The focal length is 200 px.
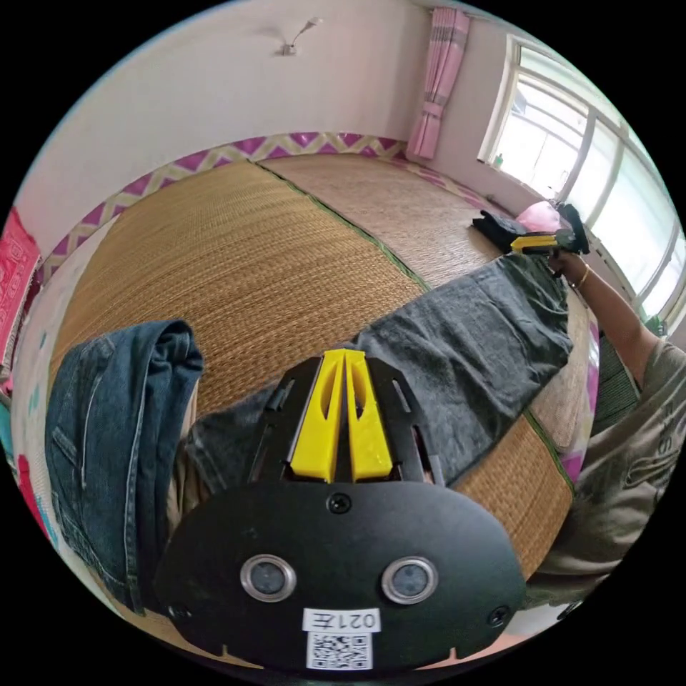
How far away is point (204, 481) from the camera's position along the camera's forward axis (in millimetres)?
179

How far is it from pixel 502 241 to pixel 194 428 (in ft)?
3.370

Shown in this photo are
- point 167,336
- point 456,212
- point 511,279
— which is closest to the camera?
point 167,336

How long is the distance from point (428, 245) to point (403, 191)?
0.566 m

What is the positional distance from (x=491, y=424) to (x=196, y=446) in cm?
42.1

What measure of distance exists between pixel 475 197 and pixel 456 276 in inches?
56.49

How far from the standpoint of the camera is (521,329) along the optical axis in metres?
0.384

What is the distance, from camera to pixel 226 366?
0.260m

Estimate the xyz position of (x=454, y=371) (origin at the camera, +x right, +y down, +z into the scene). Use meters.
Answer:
(0.176, 0.038, 0.296)

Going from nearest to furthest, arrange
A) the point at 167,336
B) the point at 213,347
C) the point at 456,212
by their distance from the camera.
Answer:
1. the point at 167,336
2. the point at 213,347
3. the point at 456,212

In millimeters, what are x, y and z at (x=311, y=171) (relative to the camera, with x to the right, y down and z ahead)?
(-183, -955, 833)

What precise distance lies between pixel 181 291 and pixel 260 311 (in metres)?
0.203

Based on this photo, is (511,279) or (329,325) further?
(511,279)

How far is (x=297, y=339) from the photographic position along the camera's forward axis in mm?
294

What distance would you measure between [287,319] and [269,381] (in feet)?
0.354

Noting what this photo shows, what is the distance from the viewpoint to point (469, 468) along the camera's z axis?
22.5cm

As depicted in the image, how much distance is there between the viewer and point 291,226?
1.516 feet

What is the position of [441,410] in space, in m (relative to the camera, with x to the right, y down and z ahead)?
(0.141, 0.090, 0.265)

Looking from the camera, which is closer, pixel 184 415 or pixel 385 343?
pixel 184 415

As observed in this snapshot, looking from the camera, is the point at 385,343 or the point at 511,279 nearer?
the point at 385,343

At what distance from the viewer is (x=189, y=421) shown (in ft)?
0.665

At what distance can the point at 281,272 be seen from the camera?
0.364m

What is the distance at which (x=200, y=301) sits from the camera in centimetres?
31.5
